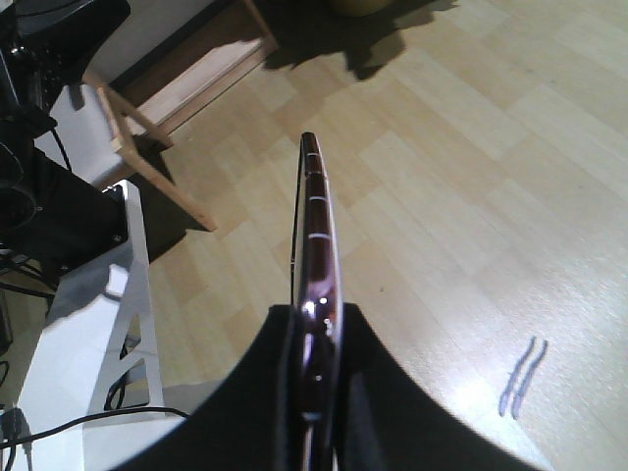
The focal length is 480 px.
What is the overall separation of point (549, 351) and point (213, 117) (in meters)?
1.331

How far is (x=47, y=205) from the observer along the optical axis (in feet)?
1.574

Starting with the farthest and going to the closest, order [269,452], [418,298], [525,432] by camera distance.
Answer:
[418,298], [525,432], [269,452]

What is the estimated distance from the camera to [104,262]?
22.69 inches

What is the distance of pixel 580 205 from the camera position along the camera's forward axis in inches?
45.73

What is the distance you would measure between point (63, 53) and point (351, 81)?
1.344m

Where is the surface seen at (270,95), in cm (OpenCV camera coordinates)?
(-16.1, -45.0, 174.1)

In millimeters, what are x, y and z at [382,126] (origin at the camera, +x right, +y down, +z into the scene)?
(204, -292, 1491)

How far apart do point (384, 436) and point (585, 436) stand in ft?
3.624

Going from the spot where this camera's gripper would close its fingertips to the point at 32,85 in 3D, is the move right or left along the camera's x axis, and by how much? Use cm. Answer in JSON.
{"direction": "left", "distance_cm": 19.1}

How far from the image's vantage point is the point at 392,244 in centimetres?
130.2

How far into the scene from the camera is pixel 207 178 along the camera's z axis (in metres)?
1.680

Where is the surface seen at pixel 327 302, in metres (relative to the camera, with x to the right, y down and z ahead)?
(0.002, 0.016, 0.094)

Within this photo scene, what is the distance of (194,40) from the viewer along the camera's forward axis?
1938 mm

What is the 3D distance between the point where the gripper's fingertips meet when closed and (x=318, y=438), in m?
0.029

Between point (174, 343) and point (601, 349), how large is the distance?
1.081m

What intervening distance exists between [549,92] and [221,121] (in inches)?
42.18

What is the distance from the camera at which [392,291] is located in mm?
1240

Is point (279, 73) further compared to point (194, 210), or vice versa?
point (279, 73)

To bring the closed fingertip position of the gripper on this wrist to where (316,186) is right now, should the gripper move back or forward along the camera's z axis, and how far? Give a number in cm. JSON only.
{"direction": "forward", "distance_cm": 2.6}

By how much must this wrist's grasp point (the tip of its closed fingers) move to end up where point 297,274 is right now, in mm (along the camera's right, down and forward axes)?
(-5, -17, 2)

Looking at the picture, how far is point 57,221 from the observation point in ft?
1.666

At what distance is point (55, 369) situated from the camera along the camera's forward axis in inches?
20.46

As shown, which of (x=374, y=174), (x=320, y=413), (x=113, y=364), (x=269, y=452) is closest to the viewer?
(x=269, y=452)

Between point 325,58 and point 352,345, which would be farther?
point 325,58

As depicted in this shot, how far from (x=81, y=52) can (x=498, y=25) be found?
141.0 cm
